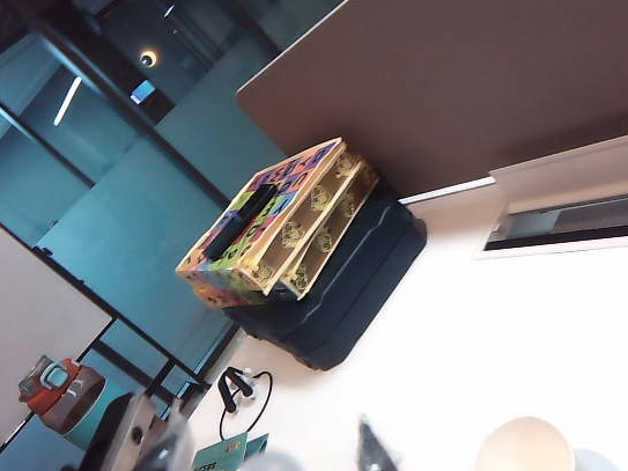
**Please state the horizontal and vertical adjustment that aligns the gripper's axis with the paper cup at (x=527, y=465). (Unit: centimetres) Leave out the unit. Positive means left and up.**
[-15.8, -27.1]

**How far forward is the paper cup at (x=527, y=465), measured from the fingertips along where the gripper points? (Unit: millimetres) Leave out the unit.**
180

